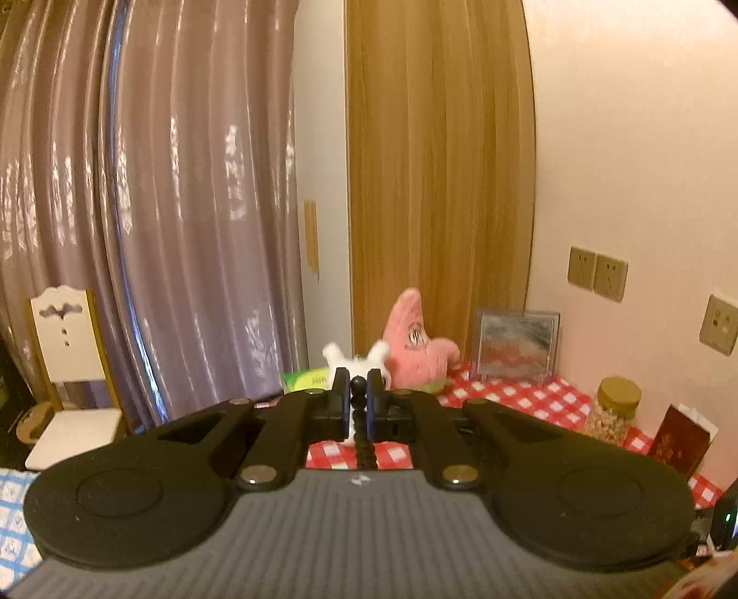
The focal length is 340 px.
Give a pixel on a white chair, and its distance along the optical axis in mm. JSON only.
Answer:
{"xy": [69, 368], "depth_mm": 1011}

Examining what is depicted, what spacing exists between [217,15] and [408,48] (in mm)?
1133

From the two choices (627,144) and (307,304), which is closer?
(627,144)

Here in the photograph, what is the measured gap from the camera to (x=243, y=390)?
1606 millimetres

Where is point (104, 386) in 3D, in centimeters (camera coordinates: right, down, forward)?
(-125.6, 46.4, 130.0)

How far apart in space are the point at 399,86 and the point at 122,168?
1196mm

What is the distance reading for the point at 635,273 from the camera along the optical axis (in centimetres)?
53.6

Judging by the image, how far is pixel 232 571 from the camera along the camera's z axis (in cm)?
3.4

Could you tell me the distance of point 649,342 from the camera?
510 mm

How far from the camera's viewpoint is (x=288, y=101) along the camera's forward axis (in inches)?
50.09

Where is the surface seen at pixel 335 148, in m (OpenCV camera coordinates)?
(-0.055, -0.314, 0.706)

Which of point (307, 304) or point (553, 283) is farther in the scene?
point (307, 304)

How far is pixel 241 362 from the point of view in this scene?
1.566 meters

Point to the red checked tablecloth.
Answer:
(521,401)

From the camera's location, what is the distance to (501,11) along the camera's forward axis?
2.034 feet

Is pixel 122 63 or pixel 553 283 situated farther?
pixel 122 63

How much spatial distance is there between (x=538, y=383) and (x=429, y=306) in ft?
1.121

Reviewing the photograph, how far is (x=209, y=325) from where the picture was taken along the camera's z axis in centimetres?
145.4

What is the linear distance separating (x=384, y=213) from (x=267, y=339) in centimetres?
106.9
